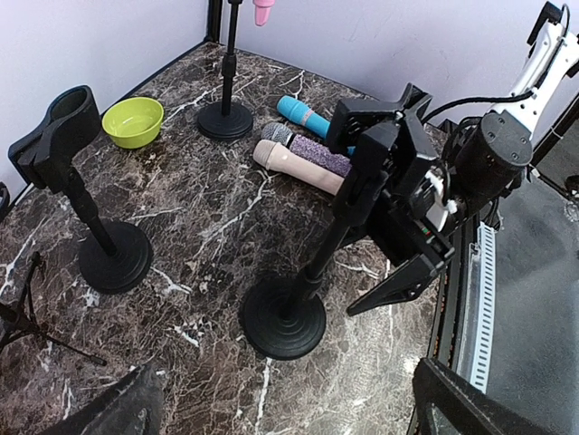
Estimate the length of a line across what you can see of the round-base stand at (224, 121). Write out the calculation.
True size: about 10.5 cm
Endpoints: (197, 121), (252, 121)
Size in pixels = 252 - 197 = 55 px
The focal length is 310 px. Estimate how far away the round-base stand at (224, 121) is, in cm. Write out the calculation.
Depth = focal length * true size / size in pixels = 310 * 10.5 / 55 = 59.2 cm
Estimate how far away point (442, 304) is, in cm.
44.2
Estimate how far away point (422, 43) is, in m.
0.632
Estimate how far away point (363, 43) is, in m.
0.699
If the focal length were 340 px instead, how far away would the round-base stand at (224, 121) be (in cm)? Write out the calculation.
Depth = focal length * true size / size in pixels = 340 * 10.5 / 55 = 64.9 cm
